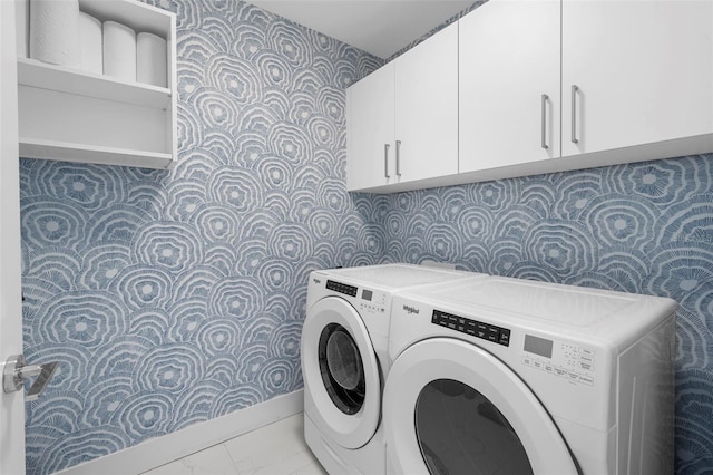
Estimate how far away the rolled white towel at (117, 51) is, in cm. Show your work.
Edges: (118, 22), (118, 79)
Actual size: about 23.2 cm
Size in the image = 79 - 22 = 57 px
Focal length: about 340 px
Depth = focal length * actual size / size in the image = 340 * 23.2 / 57 = 138.4 cm
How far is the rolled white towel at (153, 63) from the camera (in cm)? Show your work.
Edges: (151, 33), (151, 85)
Actual size: about 22.8 cm
Size in the image = 85 - 33 = 52 px
Depth = focal length * actual size / size in the image = 340 * 22.8 / 52 = 149.1 cm
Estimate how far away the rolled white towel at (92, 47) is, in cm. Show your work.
Edges: (90, 15), (91, 72)
Actual size: about 23.2 cm
Size in the image = sqrt((91 - 90)^2 + (72 - 15)^2) = 57 px
Depth = focal length * actual size / size in the image = 340 * 23.2 / 57 = 138.4 cm
